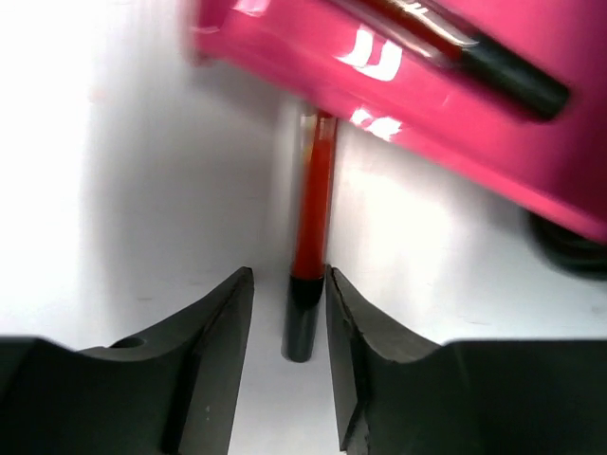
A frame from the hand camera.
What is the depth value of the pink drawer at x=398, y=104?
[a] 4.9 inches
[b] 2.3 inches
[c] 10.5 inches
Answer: a
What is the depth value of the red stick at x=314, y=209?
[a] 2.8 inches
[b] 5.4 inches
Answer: b
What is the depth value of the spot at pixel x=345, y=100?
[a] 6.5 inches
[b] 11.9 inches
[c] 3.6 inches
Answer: c
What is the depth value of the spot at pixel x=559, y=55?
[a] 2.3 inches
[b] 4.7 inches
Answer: b
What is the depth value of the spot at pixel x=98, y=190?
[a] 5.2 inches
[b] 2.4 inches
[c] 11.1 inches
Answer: a
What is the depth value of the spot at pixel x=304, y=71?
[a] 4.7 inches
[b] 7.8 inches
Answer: a
